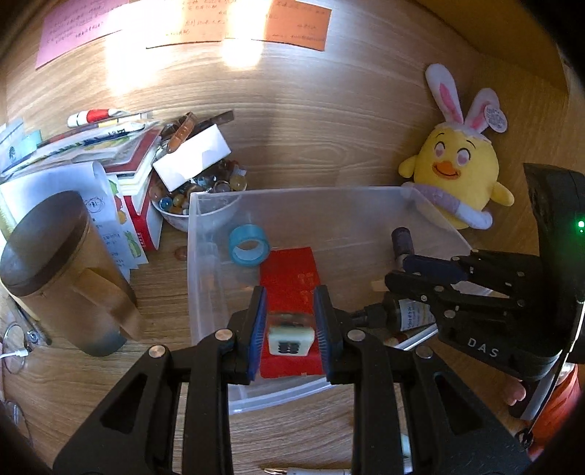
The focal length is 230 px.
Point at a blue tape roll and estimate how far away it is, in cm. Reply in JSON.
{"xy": [248, 233], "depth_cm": 20.4}
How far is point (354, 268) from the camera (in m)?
0.241
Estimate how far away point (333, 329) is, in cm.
8.0
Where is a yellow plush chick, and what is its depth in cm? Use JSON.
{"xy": [456, 168], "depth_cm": 25.5}
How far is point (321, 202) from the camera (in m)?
0.220
